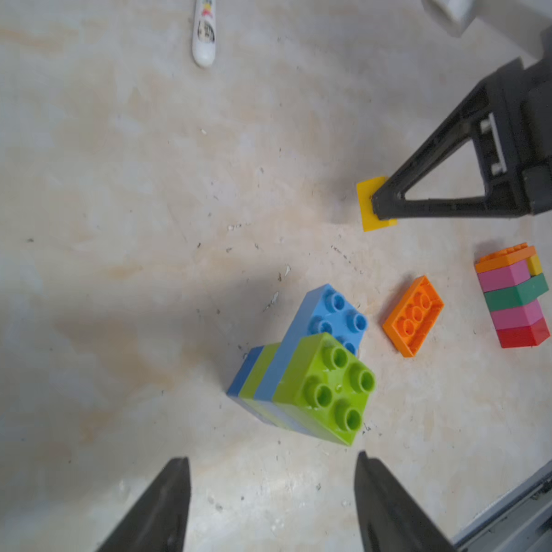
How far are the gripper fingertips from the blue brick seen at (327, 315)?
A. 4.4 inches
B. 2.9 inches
B
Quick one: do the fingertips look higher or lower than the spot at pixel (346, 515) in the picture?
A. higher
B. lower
A
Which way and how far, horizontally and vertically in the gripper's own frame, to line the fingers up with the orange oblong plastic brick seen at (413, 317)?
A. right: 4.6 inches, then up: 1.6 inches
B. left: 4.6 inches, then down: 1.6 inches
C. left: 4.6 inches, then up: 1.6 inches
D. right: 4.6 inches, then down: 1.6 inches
D
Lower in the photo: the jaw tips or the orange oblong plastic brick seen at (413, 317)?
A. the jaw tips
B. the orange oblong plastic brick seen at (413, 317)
A
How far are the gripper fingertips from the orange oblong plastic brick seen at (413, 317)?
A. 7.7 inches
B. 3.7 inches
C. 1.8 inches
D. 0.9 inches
A
